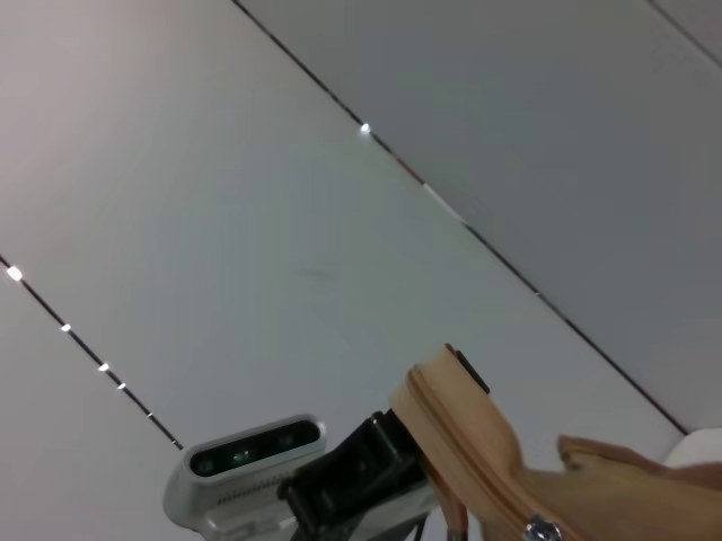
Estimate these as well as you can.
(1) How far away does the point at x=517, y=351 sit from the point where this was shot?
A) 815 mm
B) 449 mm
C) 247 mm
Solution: A
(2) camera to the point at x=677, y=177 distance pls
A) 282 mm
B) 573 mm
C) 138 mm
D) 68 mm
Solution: B
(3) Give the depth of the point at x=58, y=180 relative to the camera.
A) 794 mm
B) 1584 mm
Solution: A
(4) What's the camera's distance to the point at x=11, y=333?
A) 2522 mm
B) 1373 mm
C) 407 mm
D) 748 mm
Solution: D
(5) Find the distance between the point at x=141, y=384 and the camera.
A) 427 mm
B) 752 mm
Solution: B
